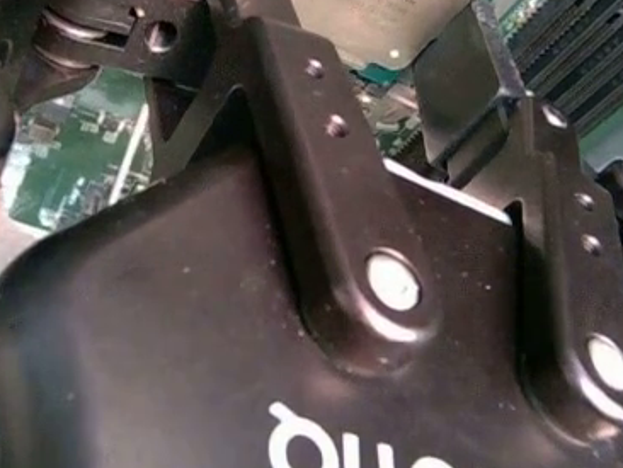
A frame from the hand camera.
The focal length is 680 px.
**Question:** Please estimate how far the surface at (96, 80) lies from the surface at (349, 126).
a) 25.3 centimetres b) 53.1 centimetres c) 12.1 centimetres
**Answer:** c)

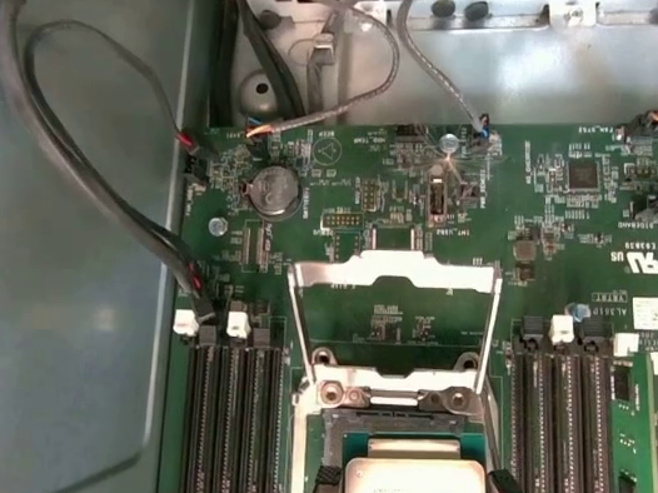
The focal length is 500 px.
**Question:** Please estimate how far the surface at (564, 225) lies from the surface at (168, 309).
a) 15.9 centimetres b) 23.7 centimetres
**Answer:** a)

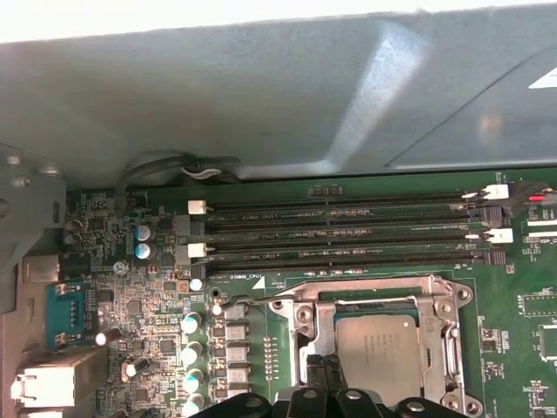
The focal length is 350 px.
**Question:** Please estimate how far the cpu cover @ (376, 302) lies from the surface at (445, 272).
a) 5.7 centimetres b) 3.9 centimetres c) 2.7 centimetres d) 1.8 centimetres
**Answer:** b)

